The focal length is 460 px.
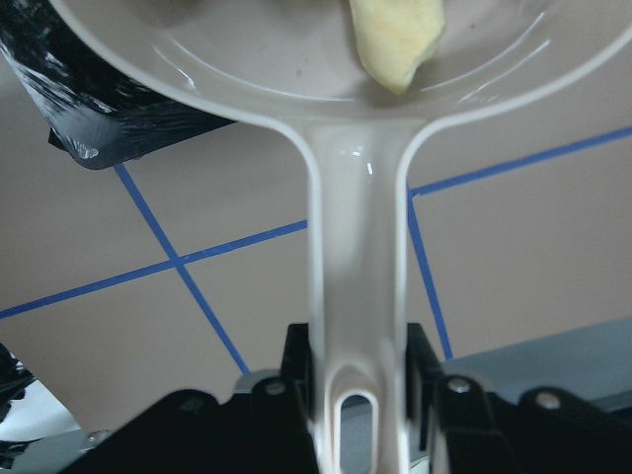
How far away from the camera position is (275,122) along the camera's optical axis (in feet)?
0.475

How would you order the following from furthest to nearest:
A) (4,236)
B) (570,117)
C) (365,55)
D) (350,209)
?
(4,236) > (570,117) > (365,55) > (350,209)

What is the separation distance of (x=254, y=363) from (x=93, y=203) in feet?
0.828

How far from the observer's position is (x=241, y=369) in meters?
0.548

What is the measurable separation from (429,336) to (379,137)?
16.73 inches

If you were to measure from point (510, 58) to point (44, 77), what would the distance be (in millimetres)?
254

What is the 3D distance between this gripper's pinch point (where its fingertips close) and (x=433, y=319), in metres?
0.382

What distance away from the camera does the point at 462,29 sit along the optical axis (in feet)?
0.633

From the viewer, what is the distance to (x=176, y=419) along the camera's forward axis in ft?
0.321

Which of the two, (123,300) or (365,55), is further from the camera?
(123,300)

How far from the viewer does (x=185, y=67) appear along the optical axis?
18.6cm

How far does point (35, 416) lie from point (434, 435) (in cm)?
75.5

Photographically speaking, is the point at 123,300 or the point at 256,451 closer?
the point at 256,451

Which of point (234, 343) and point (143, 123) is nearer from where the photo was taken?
point (143, 123)

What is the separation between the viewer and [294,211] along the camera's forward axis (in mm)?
440

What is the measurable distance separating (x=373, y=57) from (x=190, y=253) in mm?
321

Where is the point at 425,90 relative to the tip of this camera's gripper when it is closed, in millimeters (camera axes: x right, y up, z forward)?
(32, 101, 37)

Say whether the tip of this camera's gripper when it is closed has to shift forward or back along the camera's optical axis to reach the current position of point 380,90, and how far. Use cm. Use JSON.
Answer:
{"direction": "forward", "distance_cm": 3.9}

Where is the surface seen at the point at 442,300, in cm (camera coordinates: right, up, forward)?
(13.0, -7.1, 50.7)

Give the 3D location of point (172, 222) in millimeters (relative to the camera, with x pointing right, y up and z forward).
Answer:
(-144, 13, 440)

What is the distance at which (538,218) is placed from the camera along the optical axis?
458 mm

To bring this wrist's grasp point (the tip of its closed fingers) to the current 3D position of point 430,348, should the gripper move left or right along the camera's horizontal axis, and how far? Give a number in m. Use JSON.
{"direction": "right", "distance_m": 0.020}

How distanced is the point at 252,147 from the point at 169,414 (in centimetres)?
32.8

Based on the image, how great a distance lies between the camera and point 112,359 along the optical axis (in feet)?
1.737

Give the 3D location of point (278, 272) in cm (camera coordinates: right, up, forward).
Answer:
(-4.6, -3.7, 47.6)

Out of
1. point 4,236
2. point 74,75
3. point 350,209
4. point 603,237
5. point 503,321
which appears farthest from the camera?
point 503,321

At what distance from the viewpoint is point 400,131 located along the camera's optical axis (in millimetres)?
148
